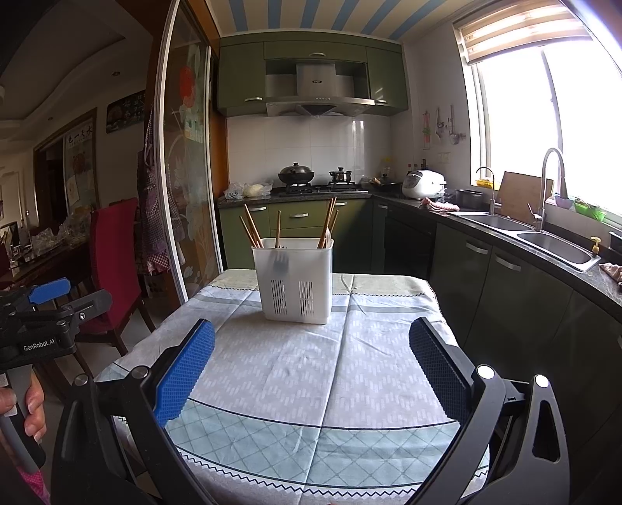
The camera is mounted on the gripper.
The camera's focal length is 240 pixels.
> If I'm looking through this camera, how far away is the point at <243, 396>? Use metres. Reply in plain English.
Looking through the camera, the point at <243, 396> is about 0.29m away.
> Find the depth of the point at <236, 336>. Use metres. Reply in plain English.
Along the camera's viewing axis, the point at <236, 336> is 0.42m out.
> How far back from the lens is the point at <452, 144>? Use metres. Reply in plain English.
The point at <452, 144> is at a depth of 1.46m.
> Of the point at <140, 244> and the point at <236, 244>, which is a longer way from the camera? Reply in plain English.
Ranking the point at <140, 244> and the point at <236, 244> by depth, the farther comes out as the point at <236, 244>.
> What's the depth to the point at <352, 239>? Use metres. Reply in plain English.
In this image, the depth of the point at <352, 239> is roughly 2.00m.
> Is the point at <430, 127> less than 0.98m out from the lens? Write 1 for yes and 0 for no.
0
